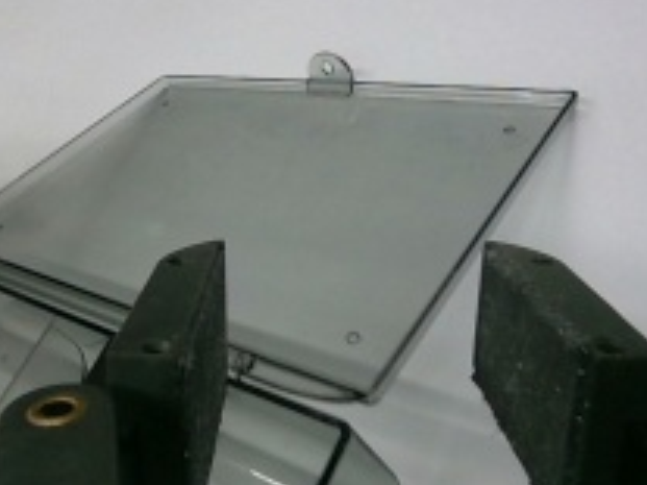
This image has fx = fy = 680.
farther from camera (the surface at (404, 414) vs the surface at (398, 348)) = The surface at (404, 414)
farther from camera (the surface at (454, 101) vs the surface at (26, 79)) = The surface at (26, 79)
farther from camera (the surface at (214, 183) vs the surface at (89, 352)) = The surface at (214, 183)
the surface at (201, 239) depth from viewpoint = 9.3 inches
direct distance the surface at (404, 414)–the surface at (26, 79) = 12.0 inches
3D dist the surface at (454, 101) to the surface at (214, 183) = 3.6 inches
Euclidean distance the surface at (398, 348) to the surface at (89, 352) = 4.5 inches
